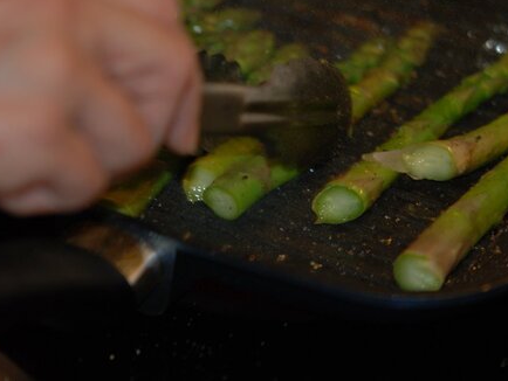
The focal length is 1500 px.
The metal tongs is approximately 3.6 centimetres in width.
